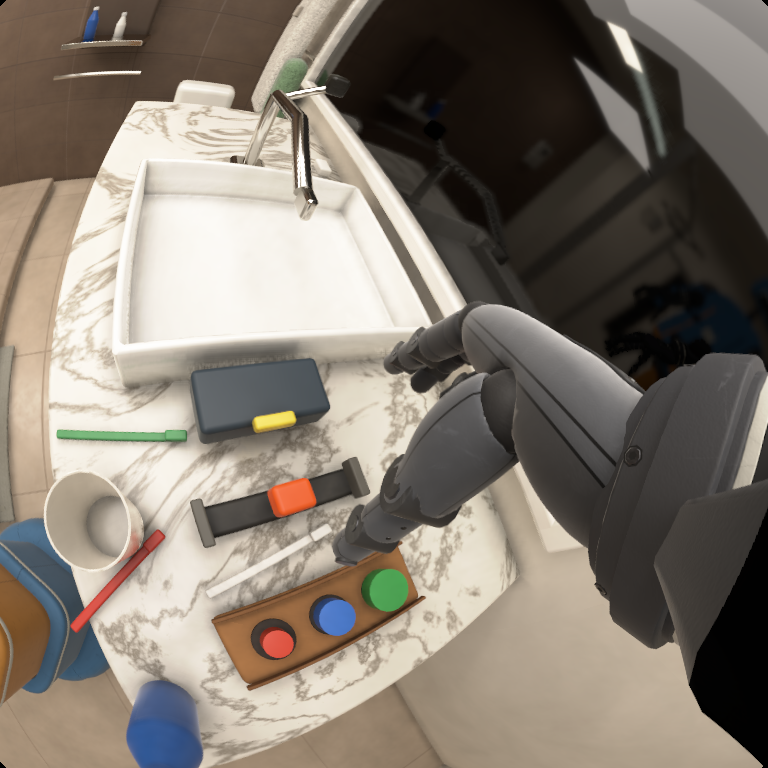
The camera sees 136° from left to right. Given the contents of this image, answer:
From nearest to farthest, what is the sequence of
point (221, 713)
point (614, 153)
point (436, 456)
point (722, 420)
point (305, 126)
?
point (722, 420)
point (436, 456)
point (221, 713)
point (614, 153)
point (305, 126)

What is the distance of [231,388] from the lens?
1.142ft

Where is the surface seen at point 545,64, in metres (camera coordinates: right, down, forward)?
(0.277, -0.547, 0.310)

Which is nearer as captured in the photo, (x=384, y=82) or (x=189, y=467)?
(x=189, y=467)

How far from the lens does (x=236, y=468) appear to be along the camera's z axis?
0.384 metres

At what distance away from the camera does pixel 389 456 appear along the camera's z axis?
52.3 centimetres

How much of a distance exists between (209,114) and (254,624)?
4.316 feet

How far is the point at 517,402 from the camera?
0.076 m

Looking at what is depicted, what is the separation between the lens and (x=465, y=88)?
0.442 m

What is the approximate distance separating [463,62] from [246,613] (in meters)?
0.991

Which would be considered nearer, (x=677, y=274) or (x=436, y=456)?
(x=436, y=456)

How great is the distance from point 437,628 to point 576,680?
0.455 m

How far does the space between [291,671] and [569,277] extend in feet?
2.077

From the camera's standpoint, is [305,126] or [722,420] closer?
[722,420]

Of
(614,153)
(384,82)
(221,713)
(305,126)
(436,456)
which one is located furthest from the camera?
(384,82)

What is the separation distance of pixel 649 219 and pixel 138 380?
2.305 ft

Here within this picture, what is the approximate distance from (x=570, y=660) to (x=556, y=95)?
1.093m

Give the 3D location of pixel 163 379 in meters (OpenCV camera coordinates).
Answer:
(-0.295, -0.006, 0.365)

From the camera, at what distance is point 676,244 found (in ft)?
0.872

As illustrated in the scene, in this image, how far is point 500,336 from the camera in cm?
9.6

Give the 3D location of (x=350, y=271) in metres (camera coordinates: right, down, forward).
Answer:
(-0.073, -0.244, 0.674)

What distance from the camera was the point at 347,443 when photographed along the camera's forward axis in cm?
49.2

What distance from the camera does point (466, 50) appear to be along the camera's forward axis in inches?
15.99
